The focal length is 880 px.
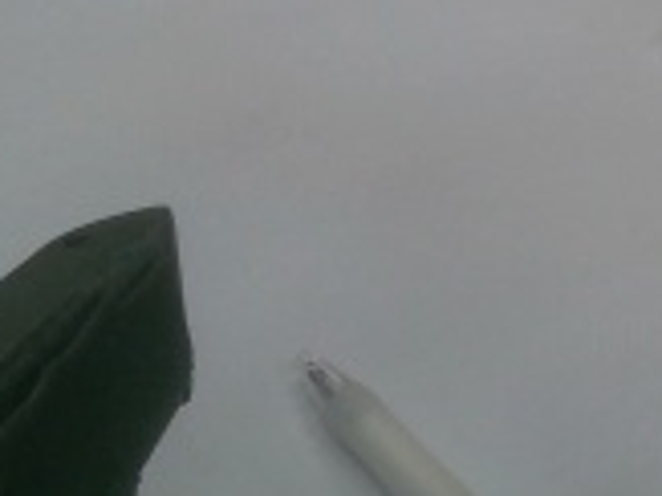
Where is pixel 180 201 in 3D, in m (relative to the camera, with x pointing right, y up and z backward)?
(-0.040, 0.013, -0.254)

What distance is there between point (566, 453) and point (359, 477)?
4.4 cm

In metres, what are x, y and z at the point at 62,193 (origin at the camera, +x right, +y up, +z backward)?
(-0.073, 0.016, -0.260)

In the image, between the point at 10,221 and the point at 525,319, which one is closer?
the point at 525,319

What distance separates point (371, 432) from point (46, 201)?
12.1 cm

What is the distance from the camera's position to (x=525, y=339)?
0.21 metres

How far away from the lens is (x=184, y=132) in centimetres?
27.7

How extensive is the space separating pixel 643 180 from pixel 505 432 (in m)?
0.10

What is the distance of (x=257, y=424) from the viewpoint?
0.20 meters

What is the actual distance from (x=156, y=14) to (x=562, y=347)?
201mm

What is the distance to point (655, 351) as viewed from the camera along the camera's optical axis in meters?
0.20

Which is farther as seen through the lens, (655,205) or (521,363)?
(655,205)

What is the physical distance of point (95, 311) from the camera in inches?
3.07

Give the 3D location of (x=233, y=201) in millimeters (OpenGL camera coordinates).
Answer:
(-26, 13, -252)

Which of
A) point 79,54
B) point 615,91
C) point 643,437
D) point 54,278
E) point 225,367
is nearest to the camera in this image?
point 54,278

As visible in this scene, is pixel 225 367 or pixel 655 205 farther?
pixel 655 205

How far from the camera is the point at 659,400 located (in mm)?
194

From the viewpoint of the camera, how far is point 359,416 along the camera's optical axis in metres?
0.19

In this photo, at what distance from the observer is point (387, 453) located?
7.29 inches

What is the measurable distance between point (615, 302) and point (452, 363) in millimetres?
46

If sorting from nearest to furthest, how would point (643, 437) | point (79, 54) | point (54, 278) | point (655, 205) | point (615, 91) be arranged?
1. point (54, 278)
2. point (643, 437)
3. point (655, 205)
4. point (615, 91)
5. point (79, 54)

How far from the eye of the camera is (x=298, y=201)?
0.822 ft

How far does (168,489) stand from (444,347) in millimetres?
67
